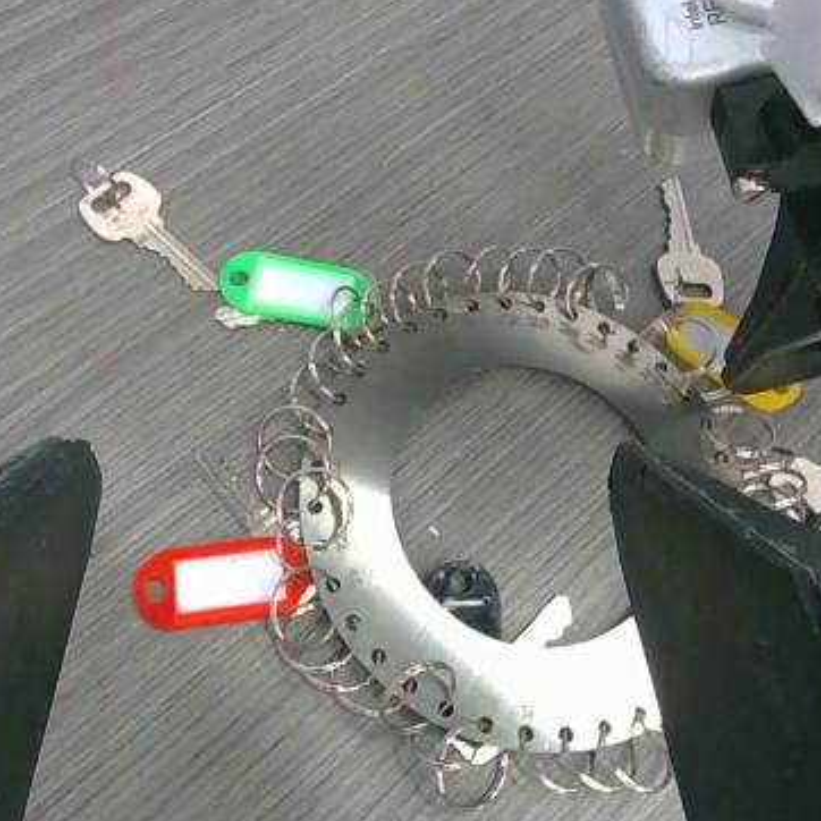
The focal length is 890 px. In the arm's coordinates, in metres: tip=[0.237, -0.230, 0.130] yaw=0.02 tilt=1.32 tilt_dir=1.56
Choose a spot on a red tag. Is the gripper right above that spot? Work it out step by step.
Red tag: pixel (223, 579)
Spot straight below the gripper: (311, 590)
Offset right in the picture: about -0.025 m
Offset up in the picture: about 0.001 m
Picture right, in the arm's axes = (cos(yaw), sin(yaw)) = (cos(0.02), sin(0.02)) = (1.000, 0.020)
Picture up, in the arm's axes = (-sin(yaw), cos(yaw)) = (-0.020, 1.000)
Move = offset right * picture right + offset up * picture up = -0.025 * (1.000, 0.020) + 0.001 * (-0.020, 1.000) = (-0.025, 0.001) m
Target = tip + move = (0.237, -0.230) + (-0.025, 0.001) = (0.212, -0.229) m
Length of the move = sqrt((-0.025)^2 + 0.001^2) = 0.025 m
Lined up (within 0.02 m)? 0.025 >= 0.02, so no
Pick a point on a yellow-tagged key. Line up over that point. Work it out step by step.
Yellow-tagged key: pixel (713, 327)
Spot straight below the gripper: (311, 590)
Offset right in the picture: about 0.133 m
Offset up in the picture: about 0.089 m
Picture right, in the arm's axes = (cos(yaw), sin(yaw)) = (cos(0.02), sin(0.02)) = (1.000, 0.020)
Picture up, in the arm's axes = (-sin(yaw), cos(yaw)) = (-0.020, 1.000)
Move = offset right * picture right + offset up * picture up = 0.133 * (1.000, 0.020) + 0.089 * (-0.020, 1.000) = (0.131, 0.092) m
Target = tip + move = (0.237, -0.230) + (0.131, 0.092) = (0.368, -0.138) m
Length of the move = sqrt(0.131^2 + 0.092^2) = 0.160 m
Lined up before the move (within 0.02 m)? 0.160 >= 0.02, so no
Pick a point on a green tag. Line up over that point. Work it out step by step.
Green tag: pixel (268, 284)
Spot straight below the gripper: (311, 590)
Offset right in the picture: about -0.017 m
Offset up in the picture: about 0.091 m
Picture right, in the arm's axes = (cos(yaw), sin(yaw)) = (cos(0.02), sin(0.02)) = (1.000, 0.020)
Picture up, in the arm's axes = (-sin(yaw), cos(yaw)) = (-0.020, 1.000)
Move = offset right * picture right + offset up * picture up = -0.017 * (1.000, 0.020) + 0.091 * (-0.020, 1.000) = (-0.019, 0.091) m
Target = tip + move = (0.237, -0.230) + (-0.019, 0.091) = (0.218, -0.139) m
Length of the move = sqrt((-0.019)^2 + 0.091^2) = 0.093 m
Lined up before the move (within 0.02 m)? 0.093 >= 0.02, so no
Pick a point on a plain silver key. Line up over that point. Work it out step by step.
Plain silver key: pixel (692, 277)
Spot straight below the gripper: (311, 590)
Offset right in the picture: about 0.128 m
Offset up in the picture: about 0.108 m
Picture right, in the arm's axes = (cos(yaw), sin(yaw)) = (cos(0.02), sin(0.02)) = (1.000, 0.020)
Picture up, in the arm's axes = (-sin(yaw), cos(yaw)) = (-0.020, 1.000)
Move = offset right * picture right + offset up * picture up = 0.128 * (1.000, 0.020) + 0.108 * (-0.020, 1.000) = (0.126, 0.111) m
Target = tip + move = (0.237, -0.230) + (0.126, 0.111) = (0.363, -0.119) m
Length of the move = sqrt(0.126^2 + 0.111^2) = 0.168 m
Lined up before the move (within 0.02 m)? 0.168 >= 0.02, so no
